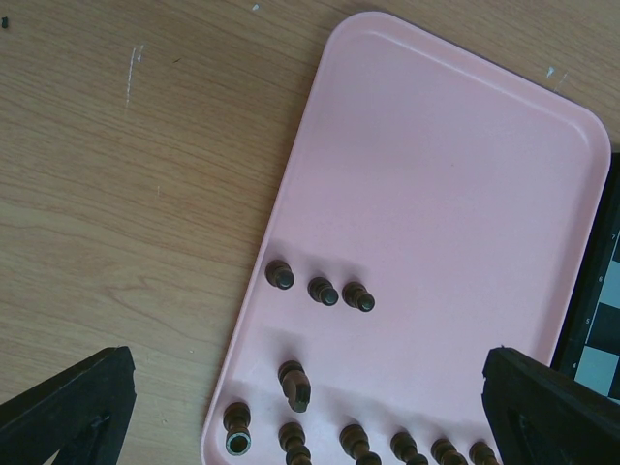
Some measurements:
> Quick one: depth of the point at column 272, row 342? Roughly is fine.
It's 0.24 m away.
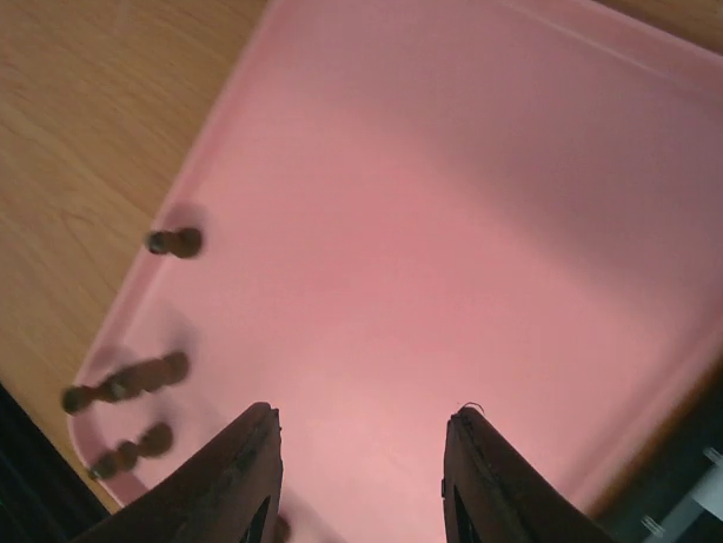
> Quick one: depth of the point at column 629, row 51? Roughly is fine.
It's 0.17 m away.
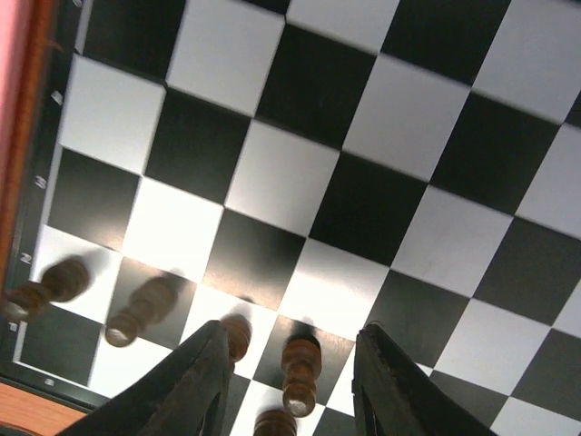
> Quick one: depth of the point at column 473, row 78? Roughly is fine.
It's 0.11 m away.
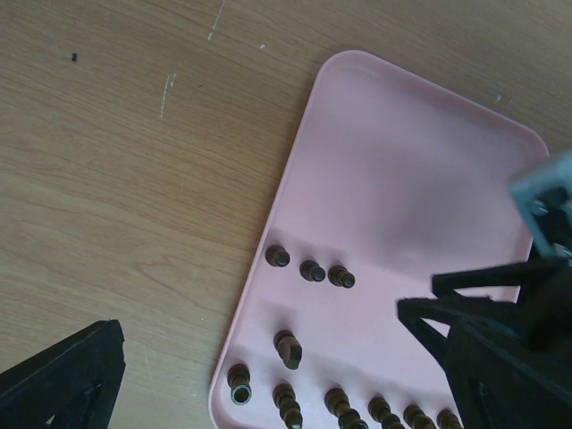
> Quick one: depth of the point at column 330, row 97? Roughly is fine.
It's 0.28 m away.
